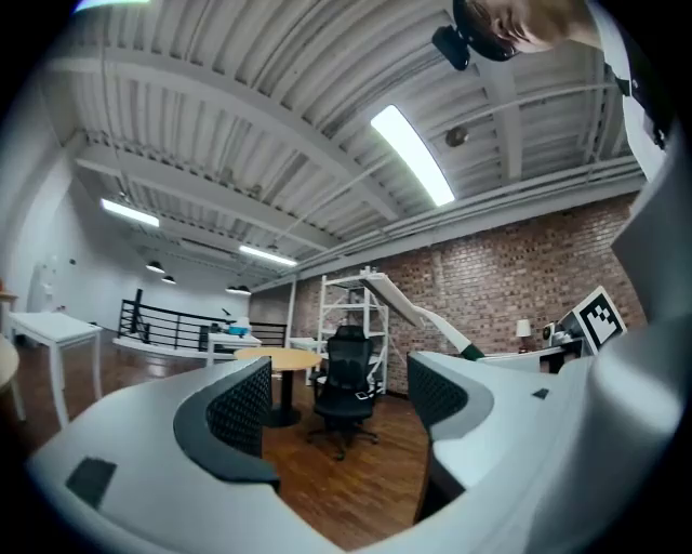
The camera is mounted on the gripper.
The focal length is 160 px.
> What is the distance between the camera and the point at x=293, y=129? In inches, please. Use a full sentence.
The depth of the point at x=293, y=129 is 45.1 in.
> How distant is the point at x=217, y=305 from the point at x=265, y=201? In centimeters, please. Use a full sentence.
The 3D distance between the point at x=265, y=201 and the point at x=217, y=305 comes to 355.0 cm.
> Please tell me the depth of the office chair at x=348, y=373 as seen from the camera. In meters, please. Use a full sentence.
In this image, the depth of the office chair at x=348, y=373 is roughly 1.545 m.
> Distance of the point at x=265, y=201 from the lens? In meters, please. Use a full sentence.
Relative to the camera, the point at x=265, y=201 sits at a depth of 2.362 m.
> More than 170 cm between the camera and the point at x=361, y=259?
Yes
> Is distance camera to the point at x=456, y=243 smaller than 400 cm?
Yes
